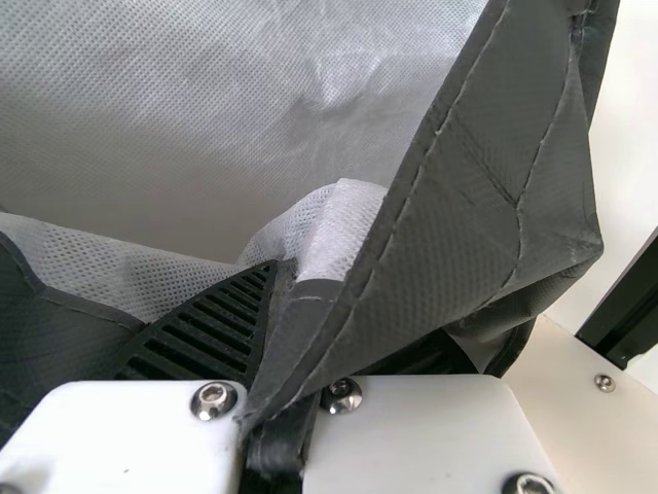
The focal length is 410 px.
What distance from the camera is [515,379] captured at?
31.7cm

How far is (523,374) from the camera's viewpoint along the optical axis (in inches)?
12.54

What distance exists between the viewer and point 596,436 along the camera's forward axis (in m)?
0.286

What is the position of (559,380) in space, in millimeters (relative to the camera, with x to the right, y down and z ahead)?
(180, 104, 312)

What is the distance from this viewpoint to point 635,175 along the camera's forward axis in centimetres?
21.8

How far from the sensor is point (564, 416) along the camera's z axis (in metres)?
0.297

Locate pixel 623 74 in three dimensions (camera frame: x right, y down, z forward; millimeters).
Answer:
(144, -84, 196)

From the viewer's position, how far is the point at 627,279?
0.261 m

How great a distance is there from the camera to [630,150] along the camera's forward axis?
213mm

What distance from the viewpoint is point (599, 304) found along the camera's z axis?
291 mm

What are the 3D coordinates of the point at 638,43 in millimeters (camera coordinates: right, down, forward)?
(142, -93, 184)

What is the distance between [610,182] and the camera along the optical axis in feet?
0.762

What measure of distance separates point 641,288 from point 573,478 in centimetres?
13.7

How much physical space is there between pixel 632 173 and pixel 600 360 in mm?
170
